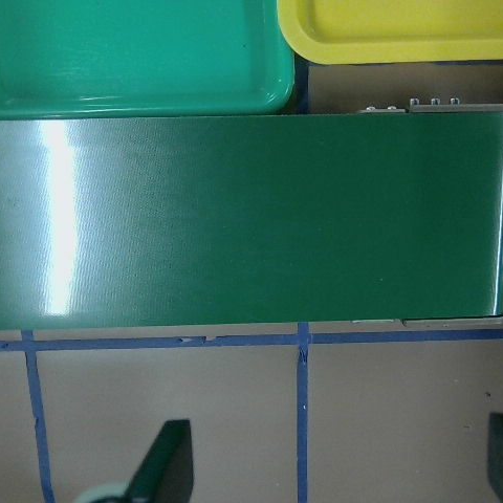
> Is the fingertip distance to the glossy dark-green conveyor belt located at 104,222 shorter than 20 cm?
Nope
